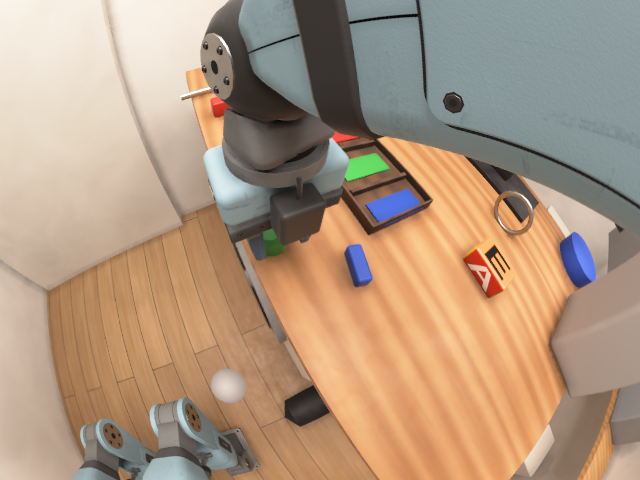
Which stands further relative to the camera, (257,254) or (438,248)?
(438,248)

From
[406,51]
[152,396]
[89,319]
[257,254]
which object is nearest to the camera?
[406,51]

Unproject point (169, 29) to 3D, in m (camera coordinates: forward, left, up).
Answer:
(0.501, 0.527, 0.737)

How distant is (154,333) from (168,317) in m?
0.120

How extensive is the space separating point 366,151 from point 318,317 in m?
0.298

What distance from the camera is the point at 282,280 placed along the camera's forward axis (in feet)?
0.921

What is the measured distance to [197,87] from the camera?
1.615ft

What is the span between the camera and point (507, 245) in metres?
0.368

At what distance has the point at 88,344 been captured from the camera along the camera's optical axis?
0.830 m

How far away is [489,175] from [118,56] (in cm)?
120.6

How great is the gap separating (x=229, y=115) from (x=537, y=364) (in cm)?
51.8

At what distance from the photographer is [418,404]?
0.223 m

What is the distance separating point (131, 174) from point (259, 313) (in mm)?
903

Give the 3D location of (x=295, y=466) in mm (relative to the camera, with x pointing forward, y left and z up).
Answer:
(766, 112, -1039)

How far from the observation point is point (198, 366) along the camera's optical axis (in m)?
0.943

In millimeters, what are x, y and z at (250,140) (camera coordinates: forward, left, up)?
(108, 34, 48)

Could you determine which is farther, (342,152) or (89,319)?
(89,319)

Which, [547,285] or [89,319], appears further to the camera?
[89,319]

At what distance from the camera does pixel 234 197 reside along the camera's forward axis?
0.135 m

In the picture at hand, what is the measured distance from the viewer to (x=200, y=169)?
1138 millimetres

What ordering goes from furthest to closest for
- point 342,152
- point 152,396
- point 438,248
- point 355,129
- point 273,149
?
point 152,396 → point 438,248 → point 342,152 → point 273,149 → point 355,129

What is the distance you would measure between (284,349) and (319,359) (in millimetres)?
919

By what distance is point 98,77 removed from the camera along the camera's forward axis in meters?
0.435
